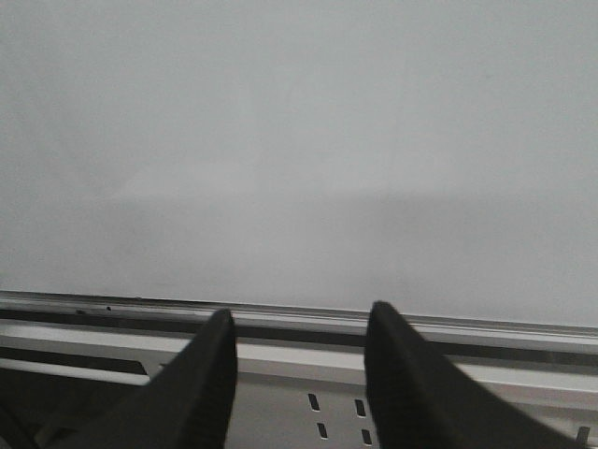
What's the as-the-crow-flies distance from the point at <218, 200> to the point at <16, 93>? Measure in millimeters. Use a full sentence. -> Taking depth into account, the point at <218, 200> and the point at <16, 93> are 137 mm apart.
Looking at this photo, is the point at <349, 257> or the blank whiteboard at <299, 139> farther from where the picture was taken? Use a full sentence. -> Of the point at <349, 257> and the blank whiteboard at <299, 139>, the more remote from the camera is the point at <349, 257>.
is the point at <351, 383> behind the point at <444, 115> depth-wise
Yes or no? -> Yes.
